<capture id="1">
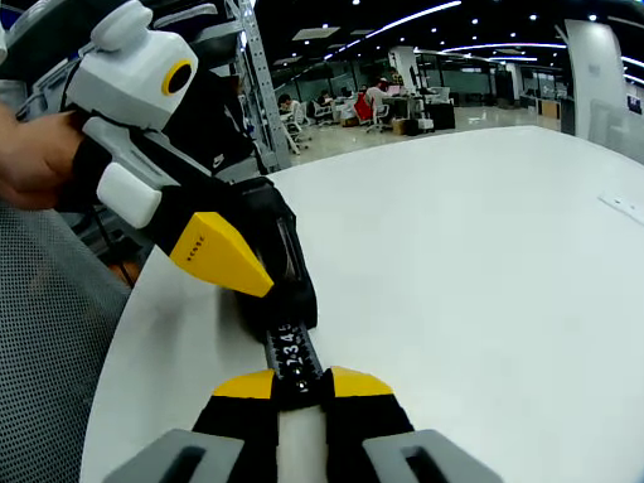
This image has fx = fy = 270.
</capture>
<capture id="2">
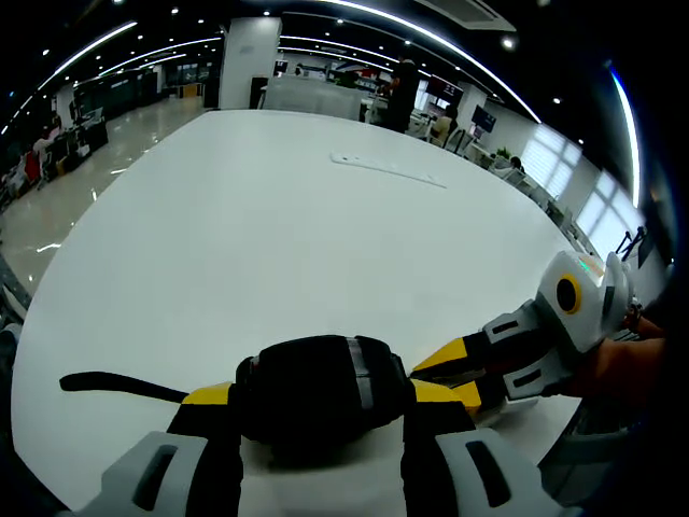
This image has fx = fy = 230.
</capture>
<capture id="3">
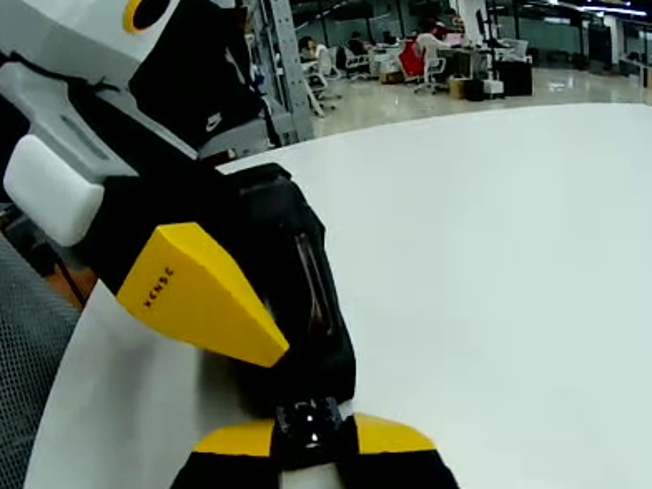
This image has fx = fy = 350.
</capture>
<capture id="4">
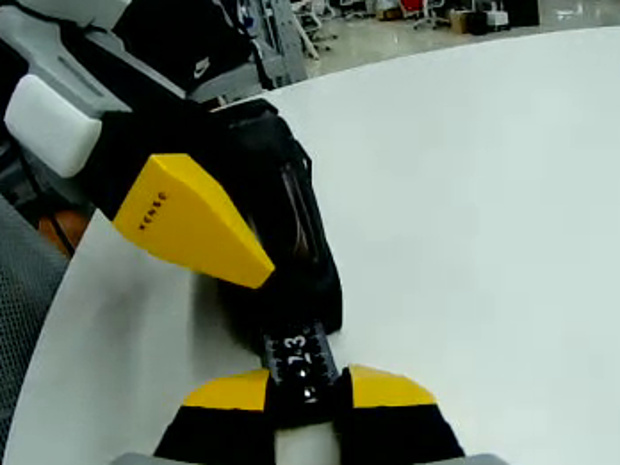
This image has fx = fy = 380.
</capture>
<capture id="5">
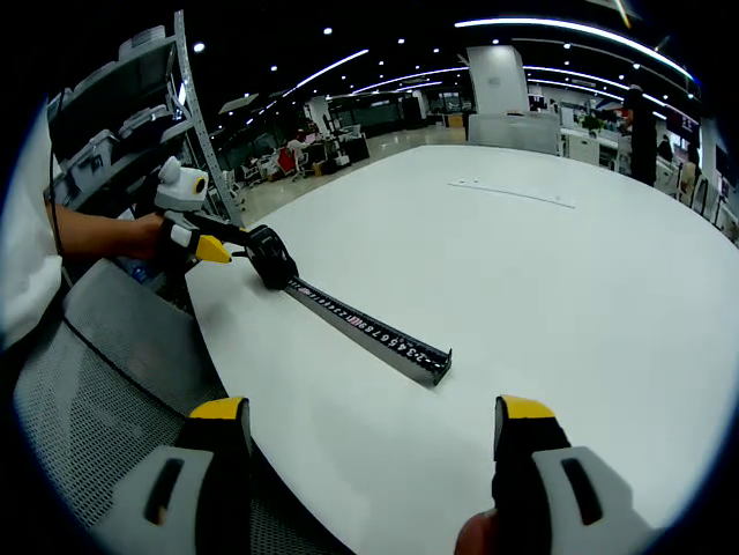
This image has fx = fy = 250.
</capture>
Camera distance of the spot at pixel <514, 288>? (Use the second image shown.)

27.4 centimeters

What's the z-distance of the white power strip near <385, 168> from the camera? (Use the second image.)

43.1 centimeters

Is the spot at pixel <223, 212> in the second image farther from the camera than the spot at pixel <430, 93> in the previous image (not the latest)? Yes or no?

no

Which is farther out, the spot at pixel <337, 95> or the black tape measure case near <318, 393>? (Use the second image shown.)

the spot at pixel <337, 95>

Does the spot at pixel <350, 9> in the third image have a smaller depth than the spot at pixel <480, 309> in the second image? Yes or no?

no

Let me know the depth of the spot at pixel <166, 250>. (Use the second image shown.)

19.3 centimeters

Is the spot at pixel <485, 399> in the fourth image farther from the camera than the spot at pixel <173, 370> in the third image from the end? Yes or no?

no

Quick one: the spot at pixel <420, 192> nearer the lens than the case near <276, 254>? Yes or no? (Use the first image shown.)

no

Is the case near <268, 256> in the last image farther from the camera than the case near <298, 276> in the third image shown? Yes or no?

yes

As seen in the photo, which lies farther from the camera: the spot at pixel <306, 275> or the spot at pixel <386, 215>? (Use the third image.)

the spot at pixel <386, 215>

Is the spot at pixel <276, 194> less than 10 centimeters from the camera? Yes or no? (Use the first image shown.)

no

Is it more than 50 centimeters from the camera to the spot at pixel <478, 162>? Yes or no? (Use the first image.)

no

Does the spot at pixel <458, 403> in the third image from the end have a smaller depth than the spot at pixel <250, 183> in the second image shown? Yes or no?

yes

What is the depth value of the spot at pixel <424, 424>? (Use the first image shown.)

9.2 centimeters

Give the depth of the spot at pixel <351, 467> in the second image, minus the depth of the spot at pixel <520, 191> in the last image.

-32.1 centimeters

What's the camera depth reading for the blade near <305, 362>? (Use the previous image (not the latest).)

12.5 centimeters

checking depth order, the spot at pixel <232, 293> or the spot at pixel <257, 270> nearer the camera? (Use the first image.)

the spot at pixel <257, 270>

